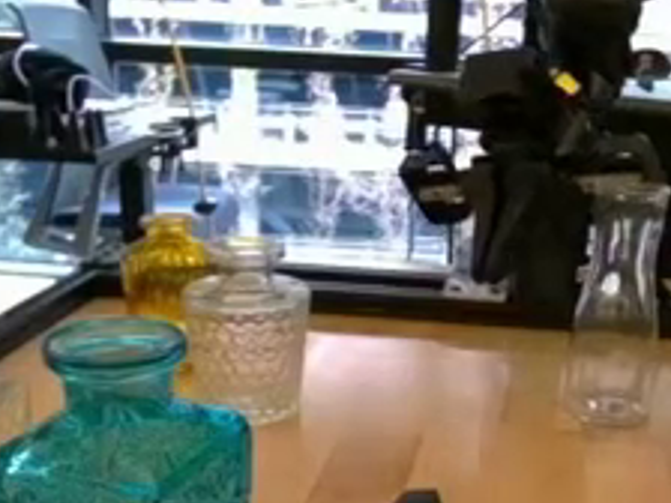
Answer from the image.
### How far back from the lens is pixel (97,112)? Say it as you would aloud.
Nine feet.

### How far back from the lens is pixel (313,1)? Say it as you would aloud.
Eleven feet.

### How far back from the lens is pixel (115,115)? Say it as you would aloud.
Nine feet.

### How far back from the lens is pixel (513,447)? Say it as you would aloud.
Two feet.

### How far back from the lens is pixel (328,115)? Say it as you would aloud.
Eleven feet.

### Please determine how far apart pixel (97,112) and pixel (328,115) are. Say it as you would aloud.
Three feet.

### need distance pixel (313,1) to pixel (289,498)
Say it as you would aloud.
Ten feet.

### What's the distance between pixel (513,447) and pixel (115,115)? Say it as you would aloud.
Eight feet.

